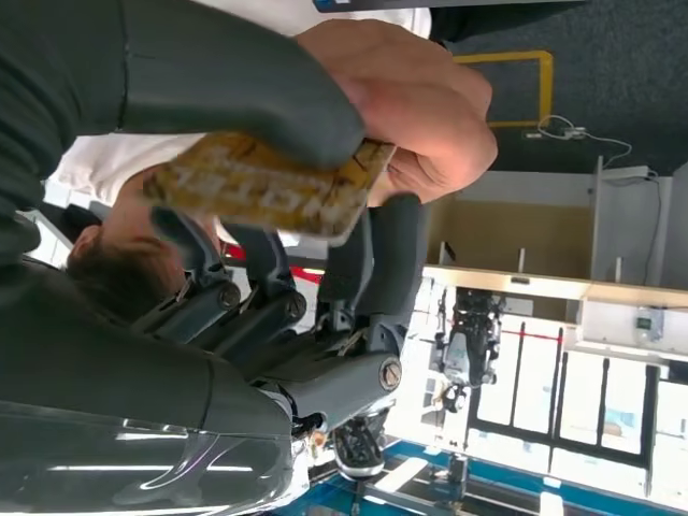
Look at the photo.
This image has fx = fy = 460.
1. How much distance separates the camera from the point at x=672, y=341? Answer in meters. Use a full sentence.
The photo places the point at x=672, y=341 at a depth of 2.46 m.
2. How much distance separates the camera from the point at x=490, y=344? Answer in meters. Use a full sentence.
The photo places the point at x=490, y=344 at a depth of 4.19 m.
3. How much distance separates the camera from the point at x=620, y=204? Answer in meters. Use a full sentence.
The photo places the point at x=620, y=204 at a depth of 2.69 m.
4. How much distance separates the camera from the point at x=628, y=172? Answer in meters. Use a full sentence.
The photo places the point at x=628, y=172 at a depth of 2.62 m.
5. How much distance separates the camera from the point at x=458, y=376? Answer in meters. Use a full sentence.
The photo places the point at x=458, y=376 at a depth of 4.14 m.
